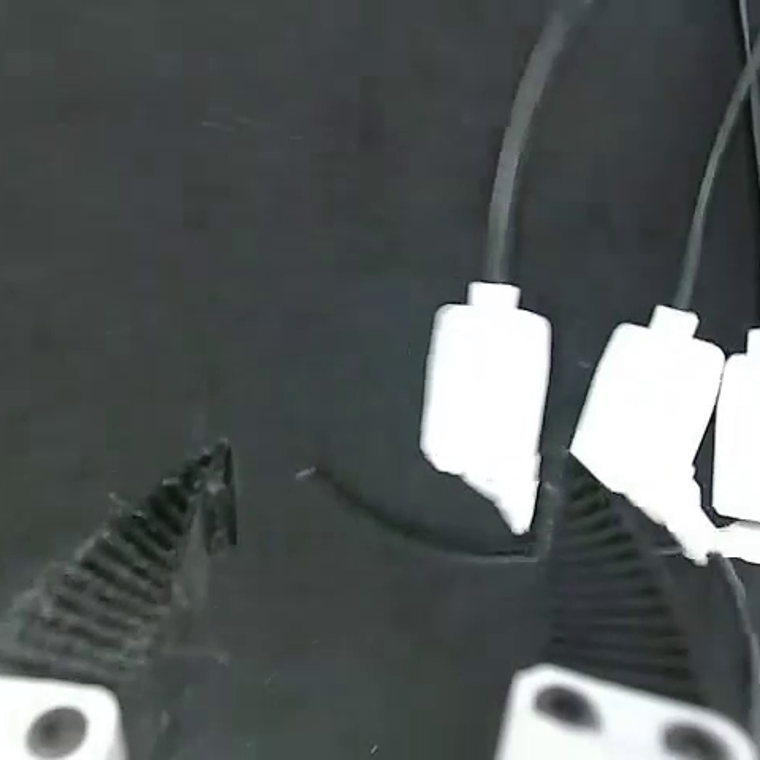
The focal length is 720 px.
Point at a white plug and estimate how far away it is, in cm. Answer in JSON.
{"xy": [490, 352], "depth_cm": 21.1}
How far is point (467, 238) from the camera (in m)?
0.22
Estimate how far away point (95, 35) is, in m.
0.20
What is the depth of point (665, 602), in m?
0.09
